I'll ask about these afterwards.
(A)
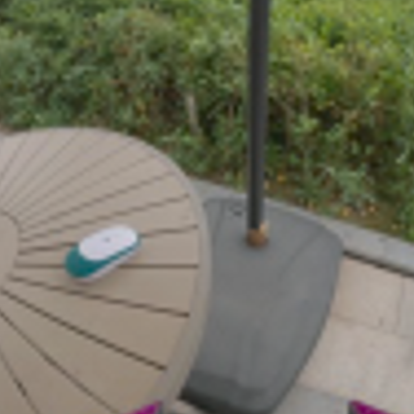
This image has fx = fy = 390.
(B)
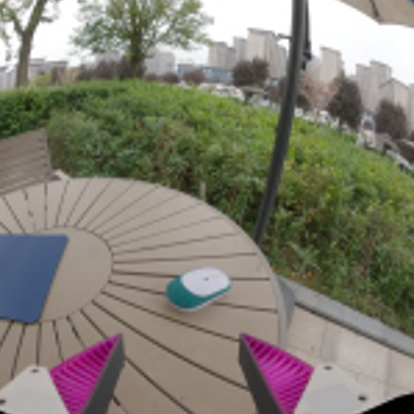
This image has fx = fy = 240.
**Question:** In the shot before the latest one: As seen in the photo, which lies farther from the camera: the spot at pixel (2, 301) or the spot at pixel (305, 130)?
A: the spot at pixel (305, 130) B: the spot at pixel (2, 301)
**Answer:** A

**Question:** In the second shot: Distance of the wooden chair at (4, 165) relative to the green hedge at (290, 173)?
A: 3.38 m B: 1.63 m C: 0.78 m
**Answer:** B

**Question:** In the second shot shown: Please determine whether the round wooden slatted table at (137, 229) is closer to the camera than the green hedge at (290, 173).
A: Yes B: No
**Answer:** A

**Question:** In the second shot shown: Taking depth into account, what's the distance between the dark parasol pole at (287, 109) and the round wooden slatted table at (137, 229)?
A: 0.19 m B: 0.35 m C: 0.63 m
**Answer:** C

